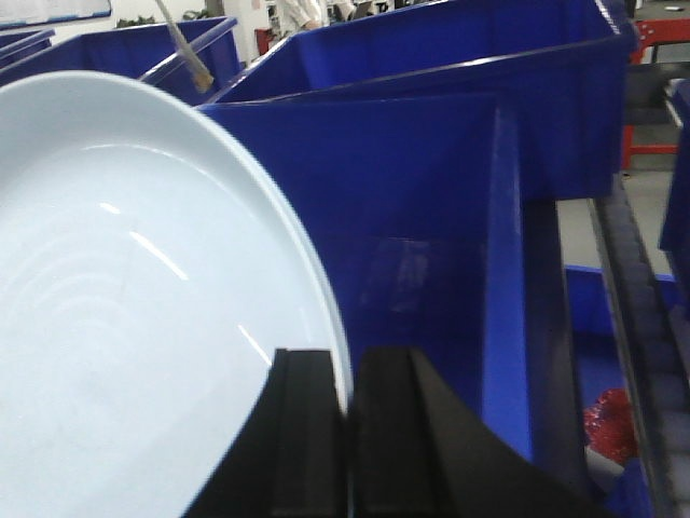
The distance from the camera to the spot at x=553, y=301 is 0.464 meters.
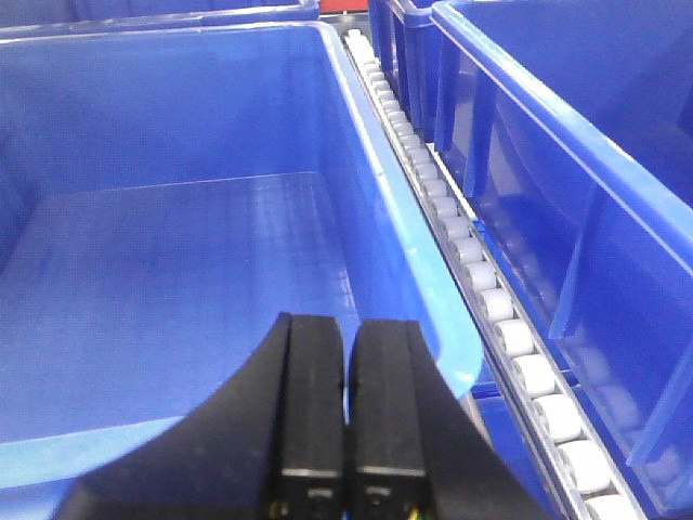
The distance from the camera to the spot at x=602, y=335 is 0.331 meters.
